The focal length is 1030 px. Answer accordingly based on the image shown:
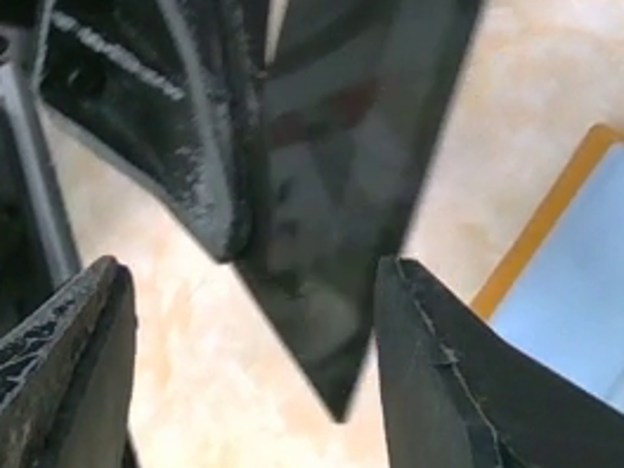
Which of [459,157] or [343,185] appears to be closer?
[343,185]

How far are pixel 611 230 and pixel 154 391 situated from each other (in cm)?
21.4

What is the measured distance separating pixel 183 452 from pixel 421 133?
0.322 metres

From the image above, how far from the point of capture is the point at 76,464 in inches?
3.91

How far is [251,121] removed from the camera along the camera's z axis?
7.97 inches

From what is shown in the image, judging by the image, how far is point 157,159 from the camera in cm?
22.3

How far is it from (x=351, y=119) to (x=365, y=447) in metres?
0.252

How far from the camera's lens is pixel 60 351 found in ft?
0.346

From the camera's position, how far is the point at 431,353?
0.106 metres

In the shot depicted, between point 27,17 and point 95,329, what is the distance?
0.159 m

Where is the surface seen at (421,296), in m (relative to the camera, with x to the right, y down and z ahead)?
(0.013, 0.007, 0.125)

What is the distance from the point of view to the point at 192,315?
1.547ft

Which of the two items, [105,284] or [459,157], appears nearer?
[105,284]

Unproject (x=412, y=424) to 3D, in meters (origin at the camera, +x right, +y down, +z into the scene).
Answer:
(0.011, 0.020, 0.112)

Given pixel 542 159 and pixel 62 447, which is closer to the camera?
pixel 62 447

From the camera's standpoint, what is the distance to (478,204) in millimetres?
411

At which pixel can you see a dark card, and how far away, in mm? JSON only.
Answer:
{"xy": [369, 105], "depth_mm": 164}

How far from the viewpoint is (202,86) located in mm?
204
